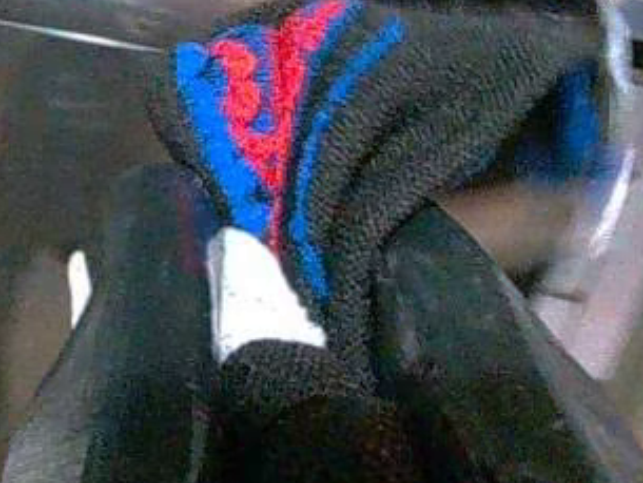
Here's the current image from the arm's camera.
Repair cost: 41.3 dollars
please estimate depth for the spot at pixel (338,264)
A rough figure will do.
Its depth is about 3 inches.
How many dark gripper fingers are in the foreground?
There are two dark gripper fingers in the foreground.
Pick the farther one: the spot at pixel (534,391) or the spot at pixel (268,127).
That would be the spot at pixel (268,127).
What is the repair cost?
The repair cost is 41.3 dollars.
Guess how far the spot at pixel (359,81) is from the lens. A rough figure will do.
It's 4 inches away.
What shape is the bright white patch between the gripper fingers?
It is roughly a tapered four-sided shape, narrower at the top.
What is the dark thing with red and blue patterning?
A piece of knitted fabric
